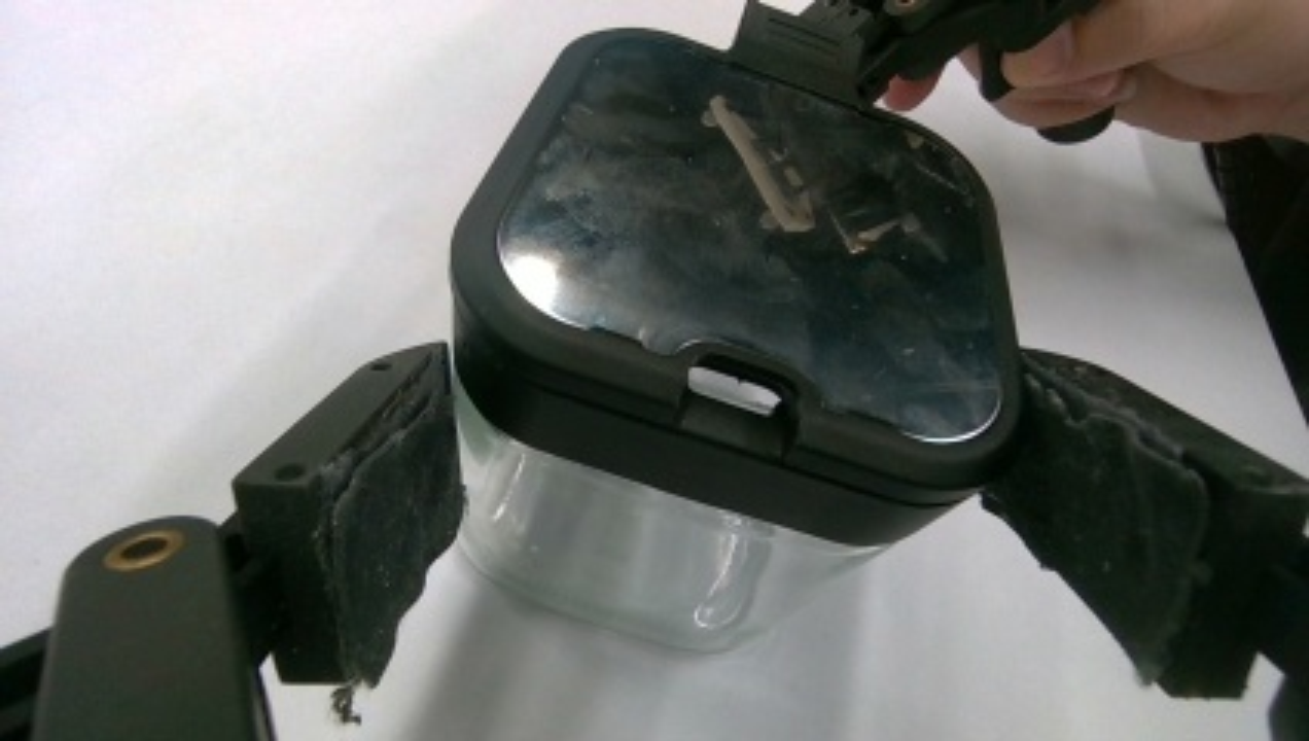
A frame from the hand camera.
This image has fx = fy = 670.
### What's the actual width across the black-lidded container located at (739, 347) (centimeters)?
Roughly 6.7 cm

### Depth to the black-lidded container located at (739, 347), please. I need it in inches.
Roughly 3.1 in

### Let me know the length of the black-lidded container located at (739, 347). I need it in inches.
Roughly 4.3 in

